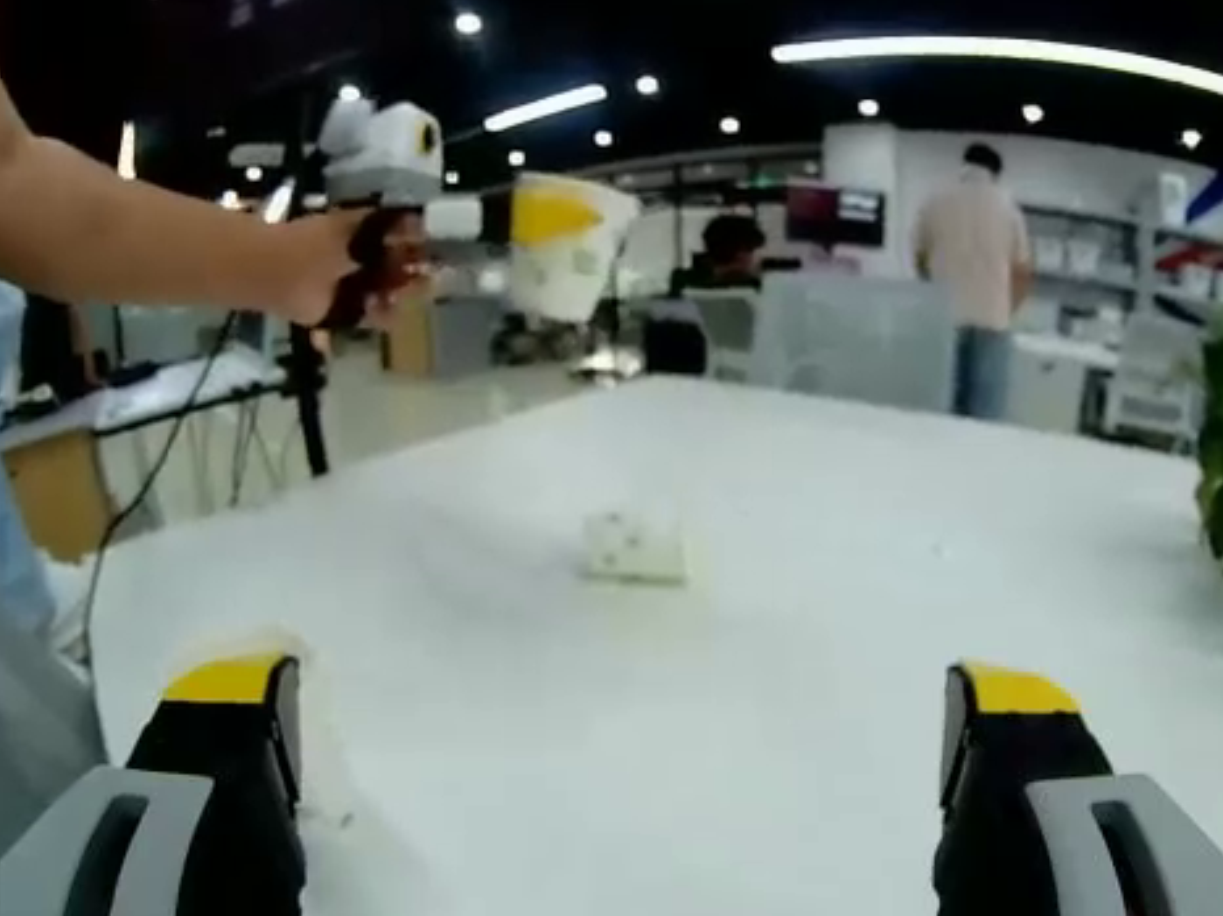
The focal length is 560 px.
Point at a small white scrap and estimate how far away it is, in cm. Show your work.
Location: (625, 547)
Endpoints: (584, 543), (683, 552)
Size in pixels = √((683 − 584)² + (552 − 543)²) = 99 px
True size ≈ 7.9 cm
Distance from the camera = focal length × true size ÷ size in pixels = 560 × 7.9 ÷ 99 = 44.7 cm
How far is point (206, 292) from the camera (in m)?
0.254
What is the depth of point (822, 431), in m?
0.860
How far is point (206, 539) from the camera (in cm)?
48.3
